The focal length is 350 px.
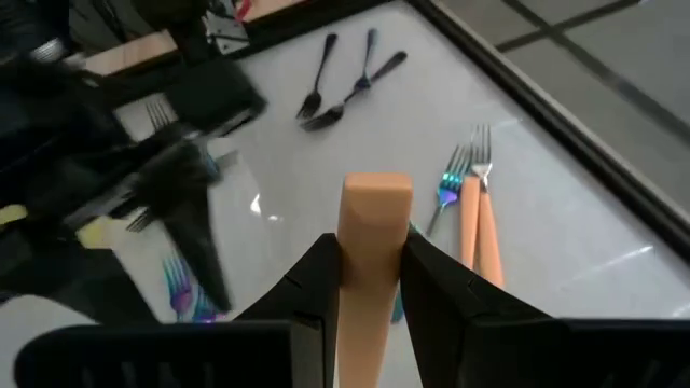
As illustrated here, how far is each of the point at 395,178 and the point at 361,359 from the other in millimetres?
66

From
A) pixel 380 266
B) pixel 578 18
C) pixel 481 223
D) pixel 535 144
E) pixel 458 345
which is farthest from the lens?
pixel 578 18

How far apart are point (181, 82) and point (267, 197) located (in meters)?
0.268

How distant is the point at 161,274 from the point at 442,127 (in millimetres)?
371

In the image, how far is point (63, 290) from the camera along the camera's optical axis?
0.509 feet

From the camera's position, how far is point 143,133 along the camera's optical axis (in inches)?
20.45

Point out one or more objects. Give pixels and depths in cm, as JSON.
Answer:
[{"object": "orange-handled fork", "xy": [367, 268], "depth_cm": 10.3}]

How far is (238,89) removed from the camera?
6.36 inches

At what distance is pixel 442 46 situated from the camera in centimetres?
52.6

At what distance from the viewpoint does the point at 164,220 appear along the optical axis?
165 mm

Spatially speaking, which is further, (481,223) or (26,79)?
(481,223)

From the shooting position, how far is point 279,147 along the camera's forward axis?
18.27 inches

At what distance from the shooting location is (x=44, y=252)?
0.152 m

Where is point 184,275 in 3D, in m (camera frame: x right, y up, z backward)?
(-0.171, -0.089, -0.379)

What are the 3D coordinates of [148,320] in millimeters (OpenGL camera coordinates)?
(-96, -63, -172)

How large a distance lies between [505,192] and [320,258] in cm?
34.7

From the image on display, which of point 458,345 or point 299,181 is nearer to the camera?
point 458,345

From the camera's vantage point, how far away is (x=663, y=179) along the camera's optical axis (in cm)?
126.6
